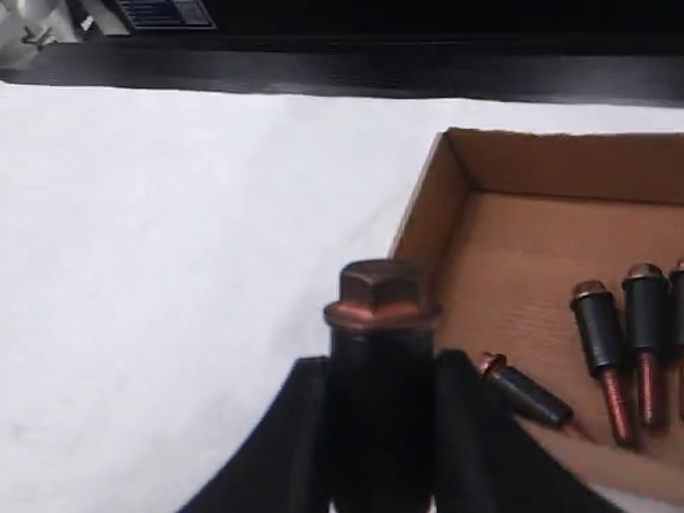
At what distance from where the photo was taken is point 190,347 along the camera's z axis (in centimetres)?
39.4

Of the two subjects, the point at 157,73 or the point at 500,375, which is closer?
the point at 500,375

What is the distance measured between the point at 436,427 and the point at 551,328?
23.6 cm

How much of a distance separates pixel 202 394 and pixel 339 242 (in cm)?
11.6

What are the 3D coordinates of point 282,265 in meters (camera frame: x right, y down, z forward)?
(-0.036, 0.005, 0.405)

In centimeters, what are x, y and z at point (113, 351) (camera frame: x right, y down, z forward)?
(-13.9, 5.7, 41.5)

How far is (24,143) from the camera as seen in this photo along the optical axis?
60.7 cm

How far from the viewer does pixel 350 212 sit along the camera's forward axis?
1.345 feet

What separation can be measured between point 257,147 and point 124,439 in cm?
21.8

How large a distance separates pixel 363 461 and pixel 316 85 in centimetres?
44.2

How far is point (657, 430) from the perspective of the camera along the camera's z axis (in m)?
0.273

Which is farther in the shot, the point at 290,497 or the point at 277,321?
the point at 277,321

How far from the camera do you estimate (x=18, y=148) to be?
60.4 cm

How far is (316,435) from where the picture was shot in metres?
0.092

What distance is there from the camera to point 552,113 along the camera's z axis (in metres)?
0.402

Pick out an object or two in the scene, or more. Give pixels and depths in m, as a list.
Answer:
- copper-coloured bolt (379, 294): 0.102 m

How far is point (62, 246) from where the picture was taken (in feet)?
1.628
